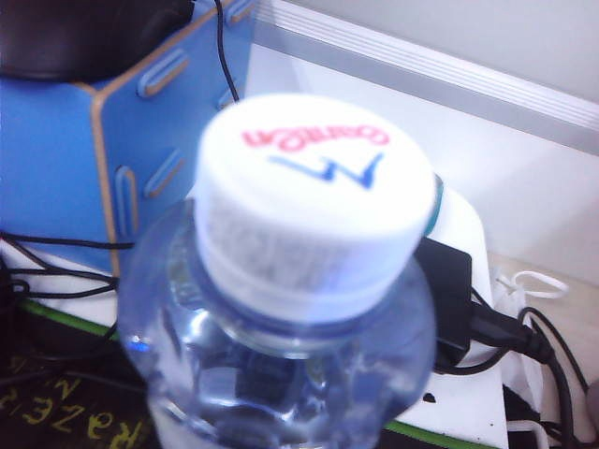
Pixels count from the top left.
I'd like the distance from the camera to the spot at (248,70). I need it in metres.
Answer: Around 0.361m
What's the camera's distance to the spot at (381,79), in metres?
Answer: Around 0.345m
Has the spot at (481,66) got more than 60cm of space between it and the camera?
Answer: Nope
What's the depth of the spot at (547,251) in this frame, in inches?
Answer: Around 15.9in
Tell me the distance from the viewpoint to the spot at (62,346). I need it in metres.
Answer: Around 0.213m
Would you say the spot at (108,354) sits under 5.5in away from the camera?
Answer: Nope
